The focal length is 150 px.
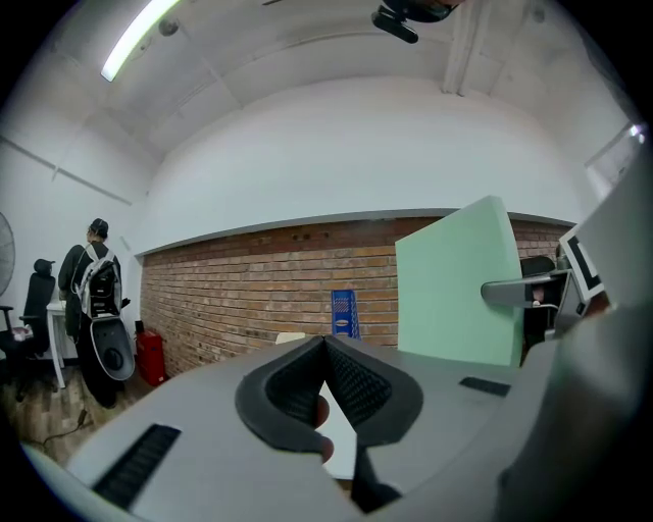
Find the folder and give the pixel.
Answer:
[460,281]

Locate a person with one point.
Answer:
(72, 275)

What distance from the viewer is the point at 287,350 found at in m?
0.084

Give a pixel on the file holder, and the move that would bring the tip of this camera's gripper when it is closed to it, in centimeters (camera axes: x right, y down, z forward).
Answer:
(345, 312), offset (7.2, 15.1, 48.6)

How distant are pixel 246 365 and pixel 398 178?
34.44 inches

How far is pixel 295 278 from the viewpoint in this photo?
0.845 metres

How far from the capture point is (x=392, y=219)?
2.624ft

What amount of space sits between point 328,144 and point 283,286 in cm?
88.7

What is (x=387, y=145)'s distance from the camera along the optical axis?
71.7 centimetres

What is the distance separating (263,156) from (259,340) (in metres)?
1.174

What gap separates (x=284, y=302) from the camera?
32.77 inches

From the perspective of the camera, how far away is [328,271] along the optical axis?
0.818 m

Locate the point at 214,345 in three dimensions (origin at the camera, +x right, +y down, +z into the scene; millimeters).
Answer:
(-778, 590, 869)

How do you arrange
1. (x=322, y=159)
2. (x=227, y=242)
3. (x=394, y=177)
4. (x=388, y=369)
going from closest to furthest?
(x=388, y=369), (x=394, y=177), (x=322, y=159), (x=227, y=242)

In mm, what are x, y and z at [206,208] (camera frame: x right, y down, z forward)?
(-849, -381, 911)

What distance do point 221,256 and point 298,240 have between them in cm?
59.3

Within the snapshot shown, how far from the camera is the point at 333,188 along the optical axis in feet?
2.421

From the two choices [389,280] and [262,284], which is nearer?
[389,280]

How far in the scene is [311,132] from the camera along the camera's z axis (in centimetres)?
83.6

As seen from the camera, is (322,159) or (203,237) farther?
(203,237)
